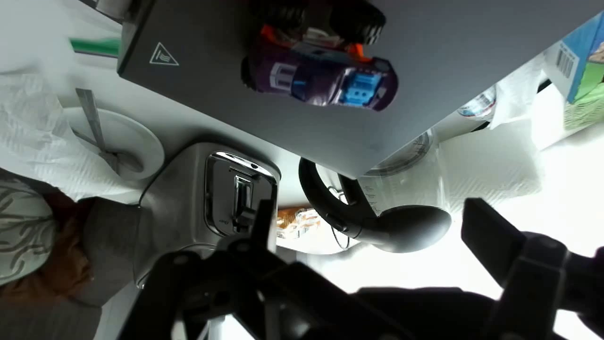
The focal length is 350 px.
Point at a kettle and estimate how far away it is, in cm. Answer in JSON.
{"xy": [411, 227], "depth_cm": 42.8}
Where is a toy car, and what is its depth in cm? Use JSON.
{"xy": [320, 78], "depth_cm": 16.2}
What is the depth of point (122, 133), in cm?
52.6
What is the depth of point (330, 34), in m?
0.180
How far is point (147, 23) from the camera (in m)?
0.183
